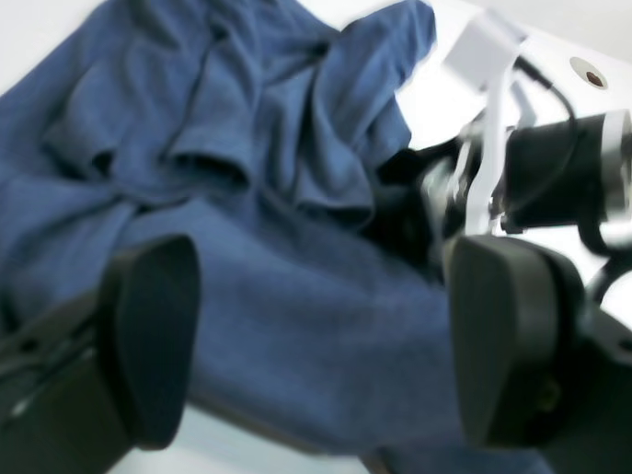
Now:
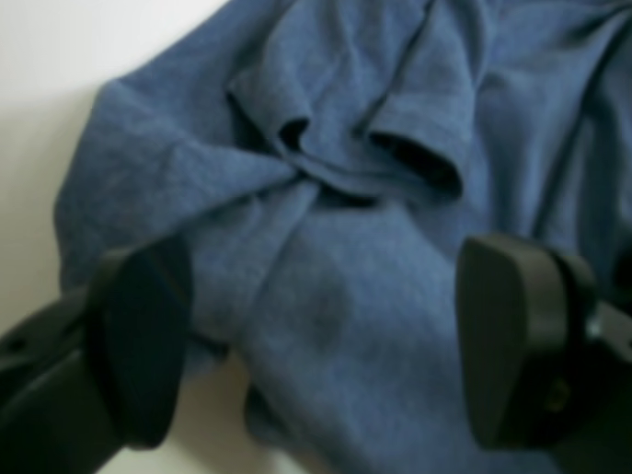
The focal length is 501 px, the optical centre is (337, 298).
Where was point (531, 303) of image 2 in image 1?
on the gripper
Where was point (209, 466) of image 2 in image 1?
out of view
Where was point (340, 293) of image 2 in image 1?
hidden
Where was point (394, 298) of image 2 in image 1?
hidden
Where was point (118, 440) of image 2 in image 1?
on the gripper
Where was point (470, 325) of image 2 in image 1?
on the gripper
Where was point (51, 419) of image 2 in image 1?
on the gripper
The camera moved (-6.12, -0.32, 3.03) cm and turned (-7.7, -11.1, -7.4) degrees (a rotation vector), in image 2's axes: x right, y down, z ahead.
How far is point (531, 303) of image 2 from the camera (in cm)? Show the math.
In image 1: it moves with the camera, so can't triangulate
Depth ≈ 7.7 cm
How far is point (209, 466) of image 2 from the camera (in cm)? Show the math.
In image 1: out of view, so can't triangulate
Depth ≈ 17.5 cm
